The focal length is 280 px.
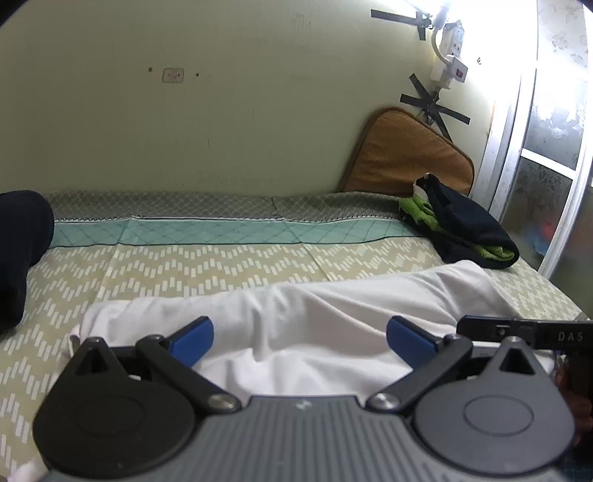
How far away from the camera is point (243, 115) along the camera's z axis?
0.389 m

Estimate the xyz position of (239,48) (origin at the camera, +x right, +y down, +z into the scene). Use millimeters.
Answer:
(-95, -319, 328)

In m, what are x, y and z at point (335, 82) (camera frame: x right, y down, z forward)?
(0.057, -0.298, 0.404)

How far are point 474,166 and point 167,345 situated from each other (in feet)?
2.547

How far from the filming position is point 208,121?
37.6 centimetres

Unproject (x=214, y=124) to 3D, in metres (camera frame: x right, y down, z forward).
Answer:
(-0.137, -0.207, 0.382)

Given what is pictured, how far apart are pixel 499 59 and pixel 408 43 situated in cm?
34.4

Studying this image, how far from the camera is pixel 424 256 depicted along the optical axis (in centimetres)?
37.3

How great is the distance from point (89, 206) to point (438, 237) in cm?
55.6

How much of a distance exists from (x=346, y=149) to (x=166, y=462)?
511 millimetres

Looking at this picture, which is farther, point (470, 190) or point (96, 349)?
point (470, 190)

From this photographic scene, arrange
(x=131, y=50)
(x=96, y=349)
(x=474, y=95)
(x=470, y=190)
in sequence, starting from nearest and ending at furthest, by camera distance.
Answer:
(x=96, y=349) < (x=131, y=50) < (x=474, y=95) < (x=470, y=190)

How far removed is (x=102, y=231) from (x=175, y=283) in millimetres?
159

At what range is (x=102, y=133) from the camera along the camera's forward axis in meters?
0.318

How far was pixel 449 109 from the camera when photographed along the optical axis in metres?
0.492

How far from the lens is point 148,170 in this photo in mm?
380

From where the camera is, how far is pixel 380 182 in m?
0.511

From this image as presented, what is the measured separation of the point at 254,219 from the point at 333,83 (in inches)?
10.57

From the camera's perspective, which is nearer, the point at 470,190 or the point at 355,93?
the point at 355,93

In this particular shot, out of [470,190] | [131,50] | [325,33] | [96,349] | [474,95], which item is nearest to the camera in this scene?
[96,349]

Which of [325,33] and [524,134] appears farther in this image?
[524,134]

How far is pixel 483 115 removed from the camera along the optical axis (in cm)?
53.3

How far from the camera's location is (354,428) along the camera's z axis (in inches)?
2.06
